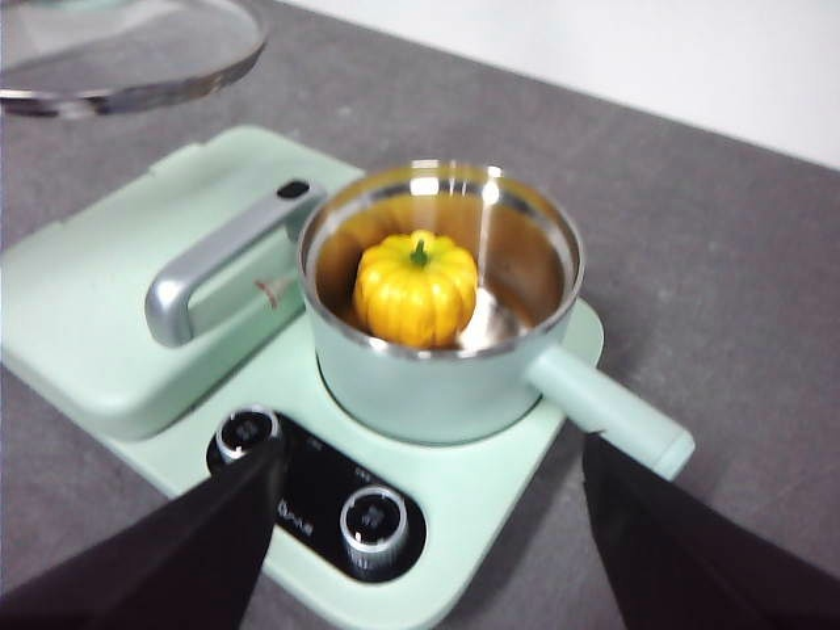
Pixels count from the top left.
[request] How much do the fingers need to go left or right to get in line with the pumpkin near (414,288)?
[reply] left 10 millimetres
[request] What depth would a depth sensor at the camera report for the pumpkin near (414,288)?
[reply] 352 millimetres
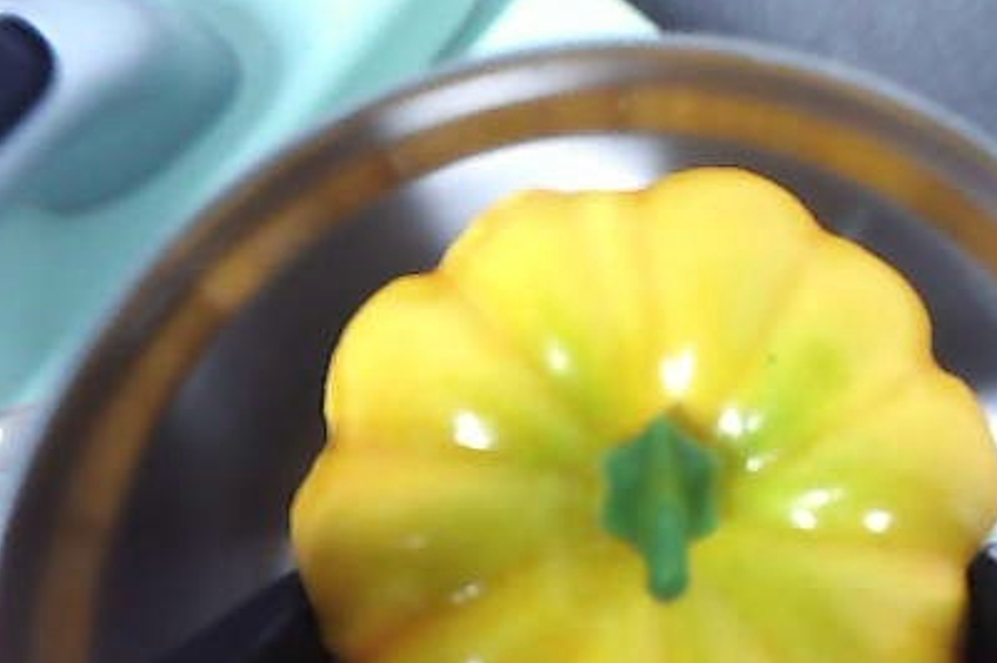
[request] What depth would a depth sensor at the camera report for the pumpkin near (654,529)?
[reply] 98 millimetres
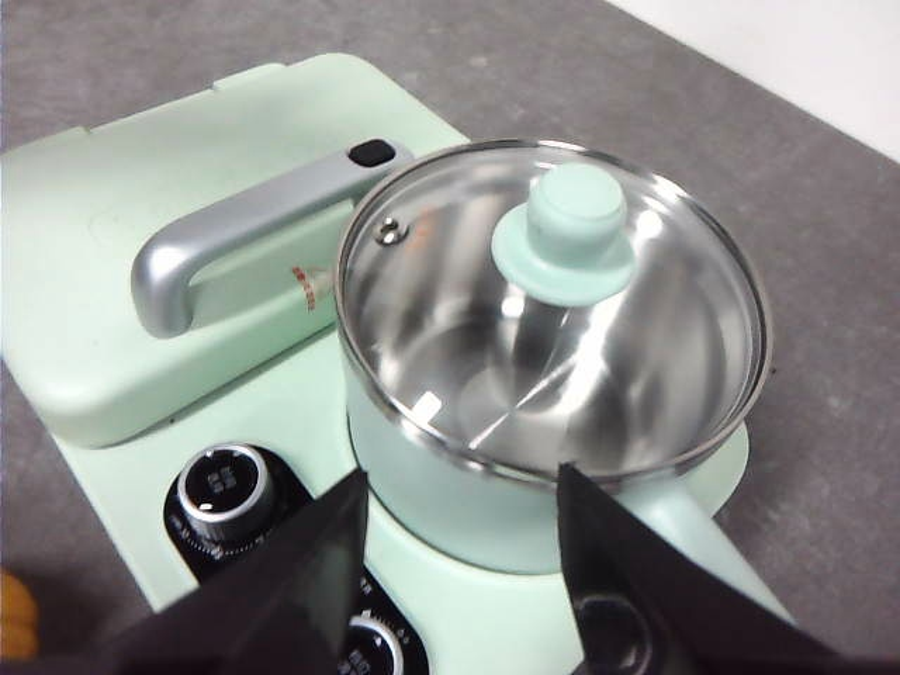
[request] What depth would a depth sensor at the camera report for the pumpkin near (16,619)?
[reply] 243 millimetres
